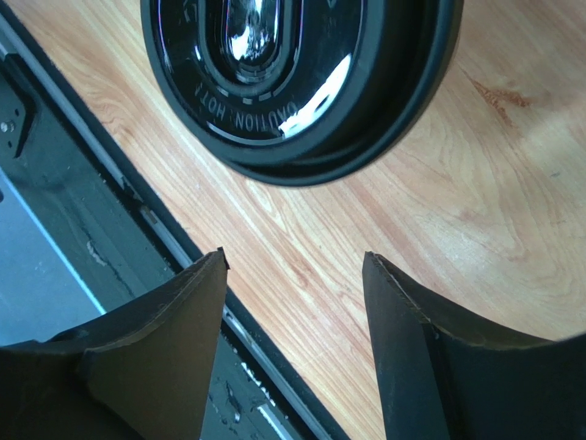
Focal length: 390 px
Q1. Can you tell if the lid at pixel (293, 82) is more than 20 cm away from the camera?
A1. No

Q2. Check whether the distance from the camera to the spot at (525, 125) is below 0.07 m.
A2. No

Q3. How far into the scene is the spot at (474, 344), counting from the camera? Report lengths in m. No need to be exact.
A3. 0.06 m

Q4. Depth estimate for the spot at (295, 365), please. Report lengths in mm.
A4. 273 mm

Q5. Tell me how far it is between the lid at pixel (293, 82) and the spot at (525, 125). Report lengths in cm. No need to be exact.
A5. 11 cm

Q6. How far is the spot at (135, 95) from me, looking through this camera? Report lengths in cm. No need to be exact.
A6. 27 cm

